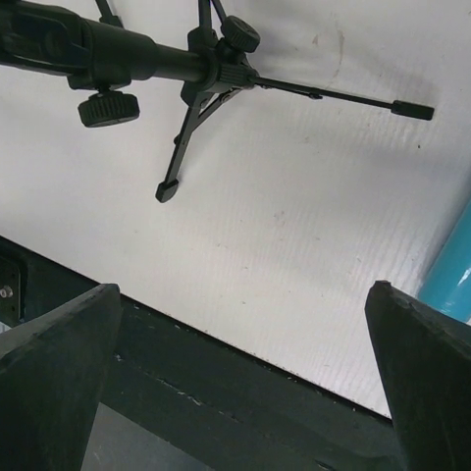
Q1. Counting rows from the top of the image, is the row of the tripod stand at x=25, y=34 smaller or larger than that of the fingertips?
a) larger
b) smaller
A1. b

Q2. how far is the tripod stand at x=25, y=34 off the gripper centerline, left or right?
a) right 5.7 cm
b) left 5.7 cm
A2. b

